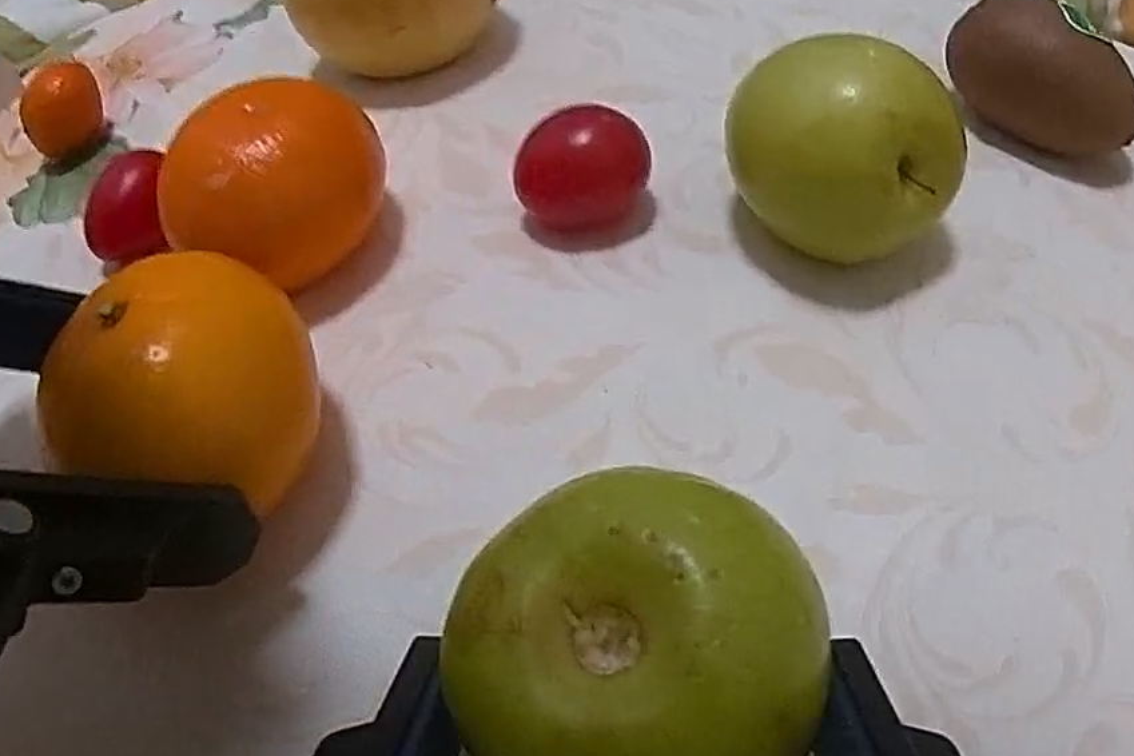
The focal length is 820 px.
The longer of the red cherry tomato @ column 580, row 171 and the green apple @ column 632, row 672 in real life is the green apple.
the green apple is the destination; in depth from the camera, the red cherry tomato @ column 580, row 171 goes closer
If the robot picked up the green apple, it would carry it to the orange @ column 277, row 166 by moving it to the left in the frame.
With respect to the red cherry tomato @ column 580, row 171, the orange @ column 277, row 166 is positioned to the left in the frame.
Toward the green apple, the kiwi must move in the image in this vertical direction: down.
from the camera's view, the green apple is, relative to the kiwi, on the left.
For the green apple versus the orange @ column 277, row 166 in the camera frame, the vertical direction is down.
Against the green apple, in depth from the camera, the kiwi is farther.
